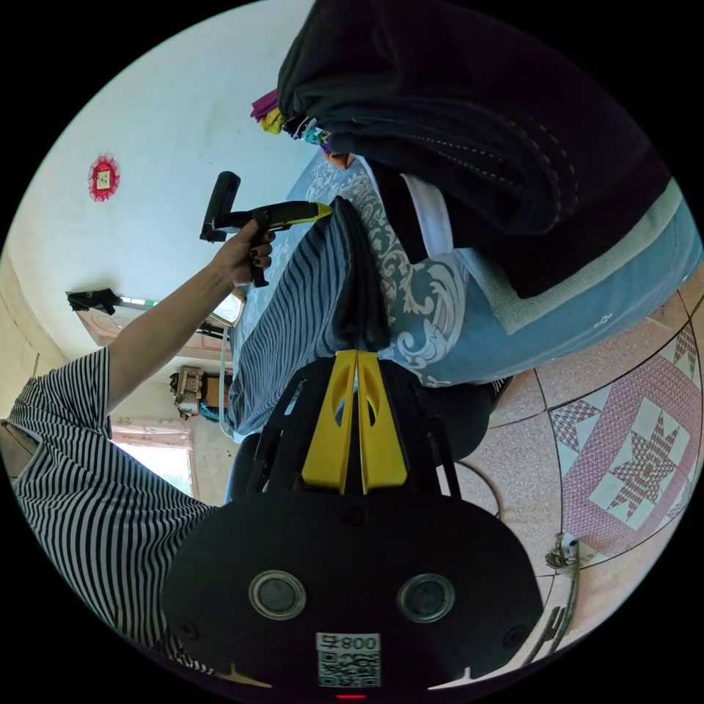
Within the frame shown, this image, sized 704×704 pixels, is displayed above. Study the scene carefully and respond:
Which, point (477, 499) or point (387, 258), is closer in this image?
point (387, 258)

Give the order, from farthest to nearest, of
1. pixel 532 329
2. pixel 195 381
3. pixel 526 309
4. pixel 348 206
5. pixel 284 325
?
1. pixel 195 381
2. pixel 284 325
3. pixel 348 206
4. pixel 532 329
5. pixel 526 309

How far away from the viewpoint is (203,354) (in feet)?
7.992

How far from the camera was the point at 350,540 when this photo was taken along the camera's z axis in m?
0.039

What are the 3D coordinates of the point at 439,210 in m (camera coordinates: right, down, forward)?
(0.041, -0.072, 0.081)

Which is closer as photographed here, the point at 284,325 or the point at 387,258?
the point at 387,258

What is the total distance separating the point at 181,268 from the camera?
1.105m

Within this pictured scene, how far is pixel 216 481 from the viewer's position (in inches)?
110.25

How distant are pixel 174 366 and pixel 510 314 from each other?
144.73 inches

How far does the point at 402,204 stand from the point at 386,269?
0.183 metres

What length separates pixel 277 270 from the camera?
0.775 metres

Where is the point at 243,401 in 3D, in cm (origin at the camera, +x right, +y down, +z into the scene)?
(-54.5, 21.0, 91.1)

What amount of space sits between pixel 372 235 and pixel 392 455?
328mm

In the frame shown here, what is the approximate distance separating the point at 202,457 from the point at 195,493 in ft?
2.296

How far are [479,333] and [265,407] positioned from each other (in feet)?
1.798

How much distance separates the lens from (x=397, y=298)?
0.240 meters

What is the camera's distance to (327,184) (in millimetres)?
500

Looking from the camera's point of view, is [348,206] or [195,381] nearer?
[348,206]

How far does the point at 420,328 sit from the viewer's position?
212 mm

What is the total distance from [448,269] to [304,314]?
29.5cm

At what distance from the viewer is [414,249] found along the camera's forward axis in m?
0.107

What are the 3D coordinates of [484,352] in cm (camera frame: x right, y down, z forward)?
(12.9, -0.6, 18.4)

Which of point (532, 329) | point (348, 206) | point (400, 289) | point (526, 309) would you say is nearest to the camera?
point (526, 309)
